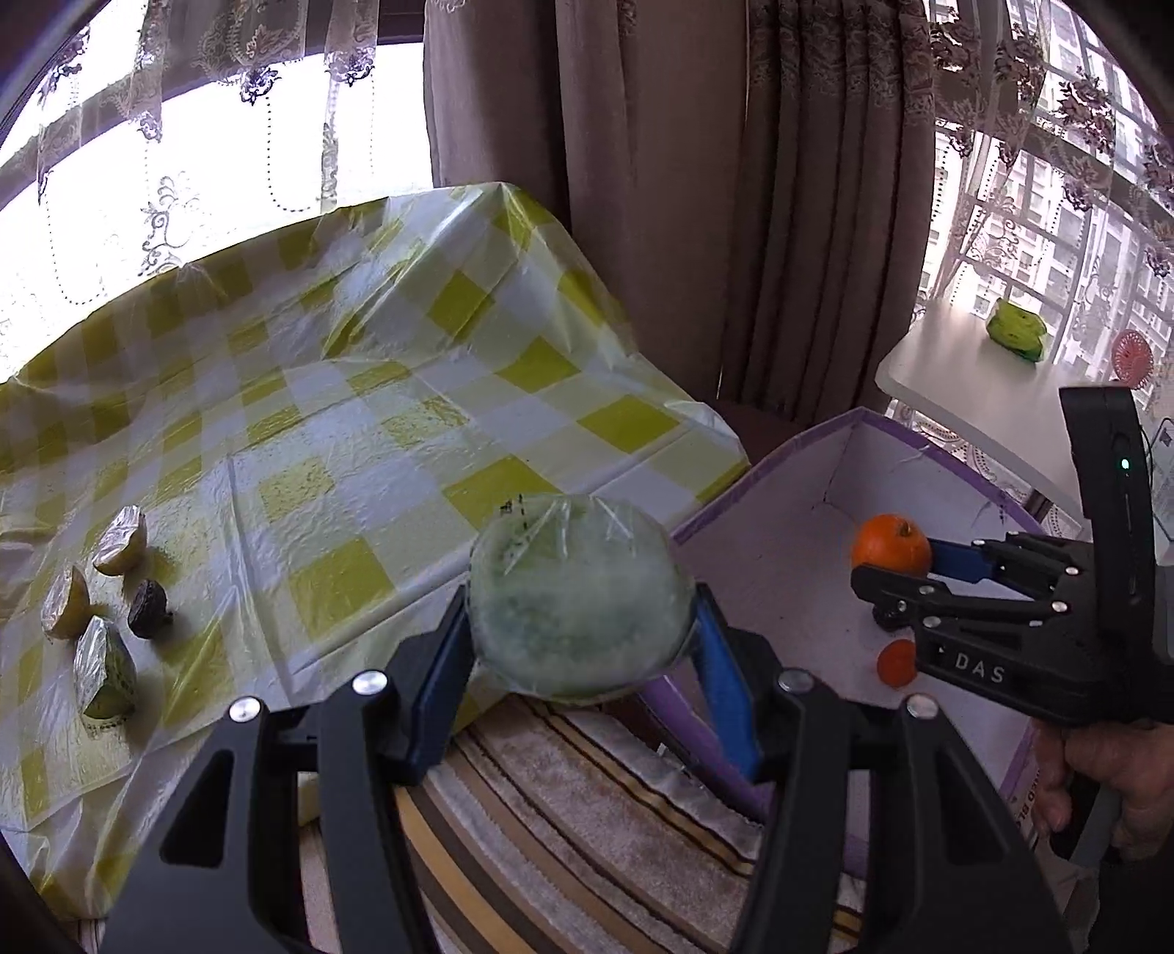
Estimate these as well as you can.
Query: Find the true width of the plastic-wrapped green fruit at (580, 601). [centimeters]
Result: 5.4
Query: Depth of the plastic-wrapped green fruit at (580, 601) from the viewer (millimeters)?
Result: 103
